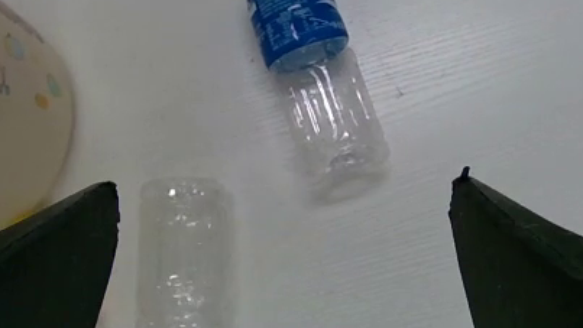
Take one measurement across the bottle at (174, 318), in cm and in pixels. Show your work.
True size: about 6.9 cm
Edge pixels: (138, 317), (226, 320)
Apparent size = sqrt((226 - 138)^2 + (320 - 317)^2) = 88 px
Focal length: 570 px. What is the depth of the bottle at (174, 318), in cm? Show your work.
Distance = focal length * true size / apparent size = 570 * 6.9 / 88 = 44.7 cm
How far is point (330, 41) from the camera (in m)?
0.417
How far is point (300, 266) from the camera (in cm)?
43.7
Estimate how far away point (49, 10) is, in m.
0.498
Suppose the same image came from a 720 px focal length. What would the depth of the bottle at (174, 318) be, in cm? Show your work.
Distance = focal length * true size / apparent size = 720 * 6.9 / 88 = 56.5 cm
